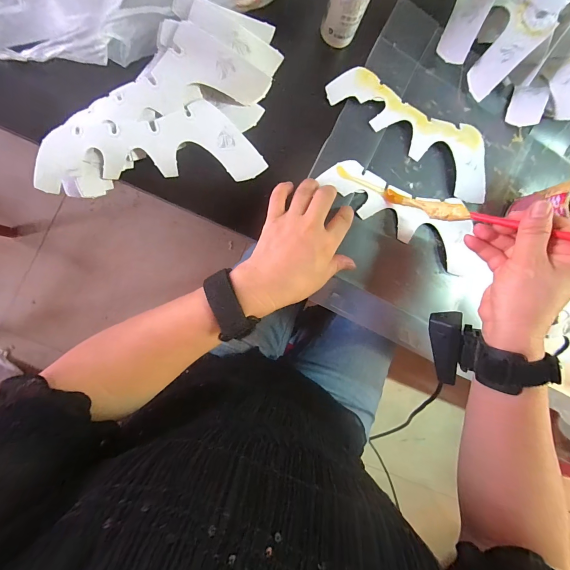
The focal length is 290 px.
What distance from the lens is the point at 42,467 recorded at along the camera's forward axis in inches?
6.73

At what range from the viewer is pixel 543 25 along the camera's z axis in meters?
0.310

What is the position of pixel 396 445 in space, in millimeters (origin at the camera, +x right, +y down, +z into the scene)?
(477, 689, 1259)

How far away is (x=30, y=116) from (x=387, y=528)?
1.790 ft

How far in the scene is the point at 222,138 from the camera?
30.0cm

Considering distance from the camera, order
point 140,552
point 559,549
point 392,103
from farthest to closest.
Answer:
point 392,103, point 559,549, point 140,552

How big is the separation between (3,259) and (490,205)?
4.100 feet

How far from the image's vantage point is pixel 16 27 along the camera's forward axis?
8.77 inches

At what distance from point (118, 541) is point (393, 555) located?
137 millimetres

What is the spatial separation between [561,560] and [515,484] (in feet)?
0.191

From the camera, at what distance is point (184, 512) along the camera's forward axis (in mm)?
137

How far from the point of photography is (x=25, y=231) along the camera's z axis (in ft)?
3.012

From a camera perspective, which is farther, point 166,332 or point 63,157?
point 63,157

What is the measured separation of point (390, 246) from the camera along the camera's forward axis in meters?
0.343

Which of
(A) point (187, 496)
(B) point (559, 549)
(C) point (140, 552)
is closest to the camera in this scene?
(C) point (140, 552)

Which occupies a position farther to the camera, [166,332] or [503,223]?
[503,223]

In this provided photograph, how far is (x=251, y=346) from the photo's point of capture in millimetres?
459

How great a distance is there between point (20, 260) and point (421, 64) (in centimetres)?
119.1

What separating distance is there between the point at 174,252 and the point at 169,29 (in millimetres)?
761

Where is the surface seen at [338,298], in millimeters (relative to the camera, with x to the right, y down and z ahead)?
(59, 15, 324)

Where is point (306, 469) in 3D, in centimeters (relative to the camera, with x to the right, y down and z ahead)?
(1.5, 12.4, 19.7)

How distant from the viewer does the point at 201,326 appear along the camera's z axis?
24.3 centimetres
